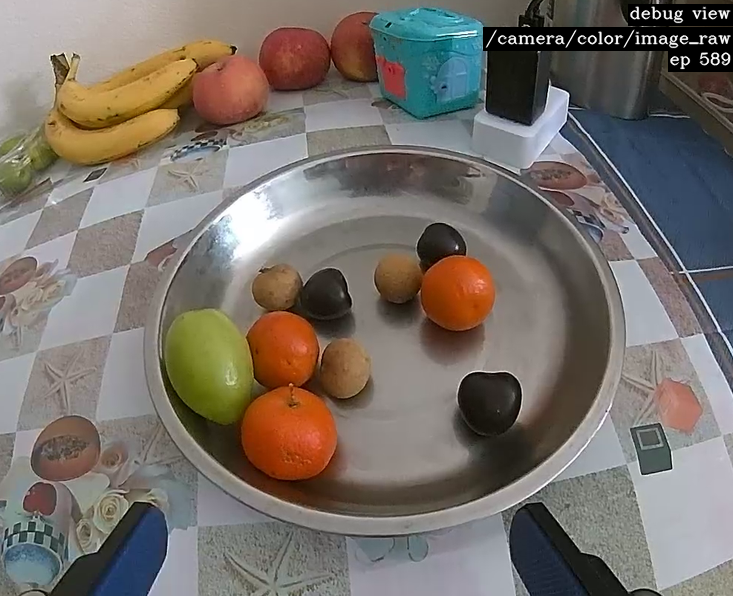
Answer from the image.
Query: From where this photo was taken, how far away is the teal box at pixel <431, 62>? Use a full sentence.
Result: The distance from the camera to the teal box at pixel <431, 62> is 33.2 centimetres.
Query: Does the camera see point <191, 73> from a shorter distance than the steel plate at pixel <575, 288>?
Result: no
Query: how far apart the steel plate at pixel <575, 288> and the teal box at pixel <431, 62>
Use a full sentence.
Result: The real-world distance between the steel plate at pixel <575, 288> and the teal box at pixel <431, 62> is approximately 22.3 centimetres.
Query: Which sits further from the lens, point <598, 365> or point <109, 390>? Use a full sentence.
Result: Of point <109, 390> and point <598, 365>, the more distant from the viewpoint is point <109, 390>.
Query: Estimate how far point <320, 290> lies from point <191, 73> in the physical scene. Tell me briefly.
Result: Straight-line distance, point <191, 73> to point <320, 290>: 31.4 centimetres.
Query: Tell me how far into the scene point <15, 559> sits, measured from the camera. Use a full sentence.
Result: From the viewpoint of this photo, point <15, 559> is 15.7 centimetres away.
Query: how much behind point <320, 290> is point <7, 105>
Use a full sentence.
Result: Point <7, 105> sits deeper in the scene than point <320, 290>, by 20.6 centimetres.
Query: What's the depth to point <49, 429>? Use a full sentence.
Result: The distance between the lens and point <49, 429> is 20.9 centimetres.
